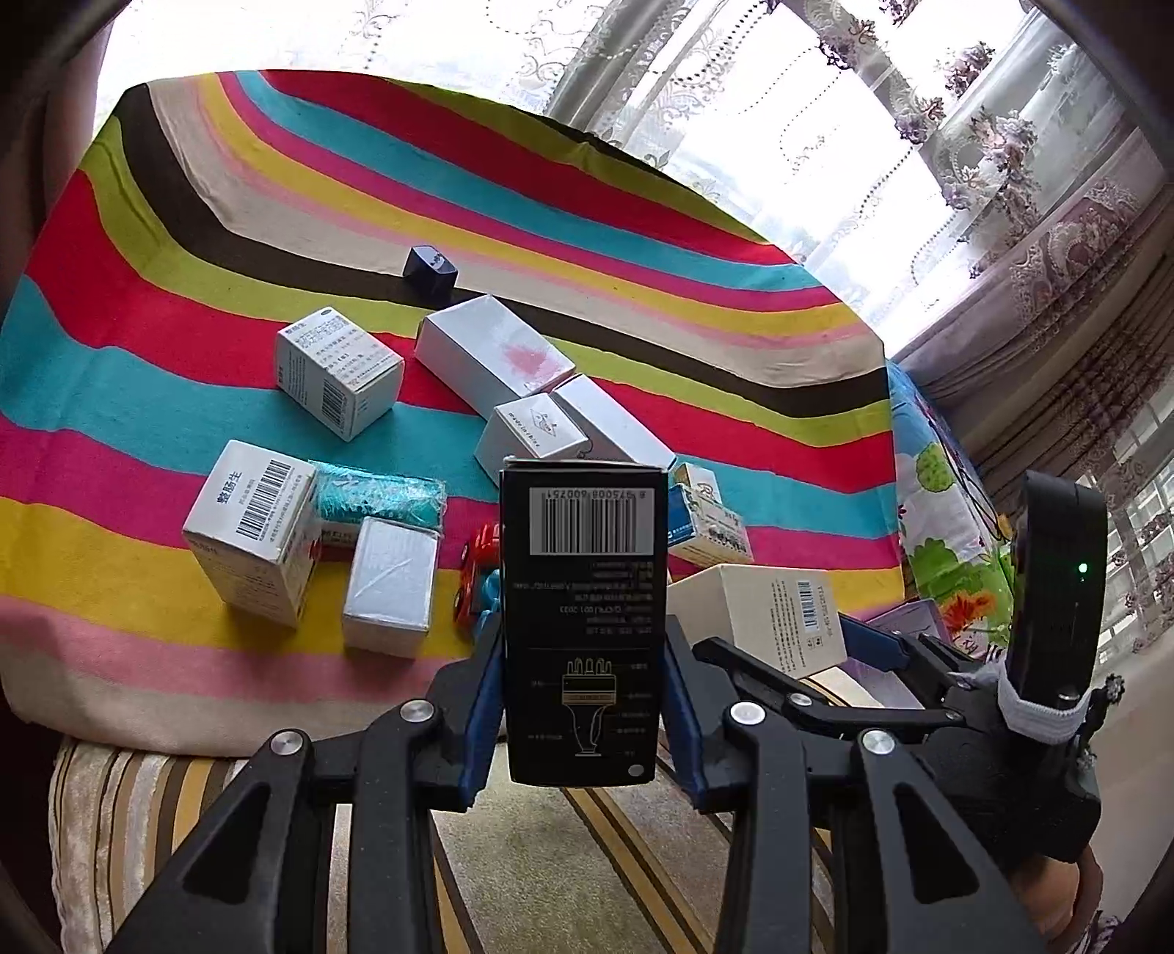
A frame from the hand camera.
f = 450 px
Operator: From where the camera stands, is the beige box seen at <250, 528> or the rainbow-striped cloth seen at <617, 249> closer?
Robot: It's the beige box.
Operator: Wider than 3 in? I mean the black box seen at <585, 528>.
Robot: No.
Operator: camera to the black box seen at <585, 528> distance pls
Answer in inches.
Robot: 3.9 in from the camera.
